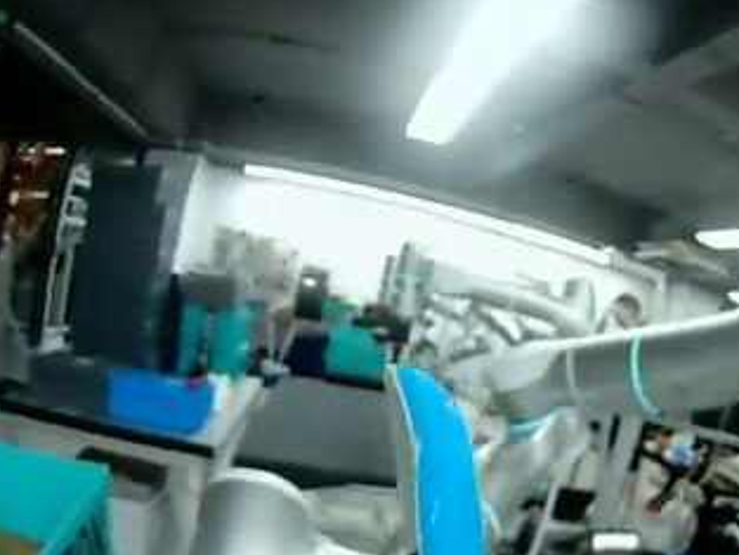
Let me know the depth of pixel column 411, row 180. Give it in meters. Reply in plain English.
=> From the lens, pixel column 411, row 180 is about 4.507 m away.
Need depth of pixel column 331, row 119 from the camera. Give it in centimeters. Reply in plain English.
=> From the lens, pixel column 331, row 119 is about 447.2 cm away.
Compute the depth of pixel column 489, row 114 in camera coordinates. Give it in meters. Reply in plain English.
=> The estimated depth of pixel column 489, row 114 from the camera is 3.591 m.
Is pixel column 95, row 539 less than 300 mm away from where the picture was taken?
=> No
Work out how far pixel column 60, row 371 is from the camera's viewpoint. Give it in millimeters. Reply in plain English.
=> Looking through the camera, pixel column 60, row 371 is about 1370 mm away.
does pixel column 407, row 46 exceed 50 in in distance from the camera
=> Yes
